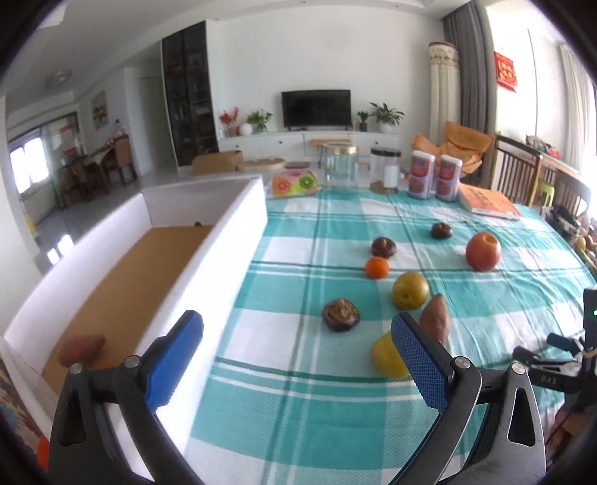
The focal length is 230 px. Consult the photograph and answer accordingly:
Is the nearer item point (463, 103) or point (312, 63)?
point (463, 103)

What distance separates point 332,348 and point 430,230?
0.32 metres

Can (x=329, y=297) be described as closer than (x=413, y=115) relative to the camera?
Yes

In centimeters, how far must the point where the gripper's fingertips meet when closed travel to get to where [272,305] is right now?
16.8

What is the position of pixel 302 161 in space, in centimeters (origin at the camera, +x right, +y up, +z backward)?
(9.1, 107.5, -275.8)

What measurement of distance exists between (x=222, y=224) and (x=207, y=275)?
2.93 inches

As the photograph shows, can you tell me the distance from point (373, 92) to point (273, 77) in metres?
1.26

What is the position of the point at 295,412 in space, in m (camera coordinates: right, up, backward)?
(0.000, -0.154, -0.175)

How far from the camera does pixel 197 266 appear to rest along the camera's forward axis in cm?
20.3

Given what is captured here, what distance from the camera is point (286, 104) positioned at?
2510 millimetres

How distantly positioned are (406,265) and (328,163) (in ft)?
1.13

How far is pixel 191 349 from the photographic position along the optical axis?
0.09m

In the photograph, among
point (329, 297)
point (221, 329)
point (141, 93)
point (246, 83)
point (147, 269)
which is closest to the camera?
point (221, 329)

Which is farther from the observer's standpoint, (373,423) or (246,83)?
(246,83)

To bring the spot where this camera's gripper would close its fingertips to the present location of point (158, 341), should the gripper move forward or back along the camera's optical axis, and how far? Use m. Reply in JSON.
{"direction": "back", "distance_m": 0.055}

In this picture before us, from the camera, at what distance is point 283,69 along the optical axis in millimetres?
2258

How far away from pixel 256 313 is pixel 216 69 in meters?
3.33

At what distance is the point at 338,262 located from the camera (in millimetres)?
355

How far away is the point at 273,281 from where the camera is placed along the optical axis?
32.8 centimetres

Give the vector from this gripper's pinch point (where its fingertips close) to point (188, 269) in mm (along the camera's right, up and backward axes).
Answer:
(-100, 13, -69)

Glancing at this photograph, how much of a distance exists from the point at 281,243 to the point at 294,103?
2.74 metres

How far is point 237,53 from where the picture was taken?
2.15 m

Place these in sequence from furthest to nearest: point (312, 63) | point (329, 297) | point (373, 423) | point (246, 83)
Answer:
point (246, 83)
point (312, 63)
point (329, 297)
point (373, 423)

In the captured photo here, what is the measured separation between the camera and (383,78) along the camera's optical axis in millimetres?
2121

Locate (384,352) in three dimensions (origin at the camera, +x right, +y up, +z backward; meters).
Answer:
(0.081, -0.096, -0.182)

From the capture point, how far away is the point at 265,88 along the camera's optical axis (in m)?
2.43

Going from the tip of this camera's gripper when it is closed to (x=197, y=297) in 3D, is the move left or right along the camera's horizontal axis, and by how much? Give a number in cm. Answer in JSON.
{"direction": "left", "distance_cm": 9.0}
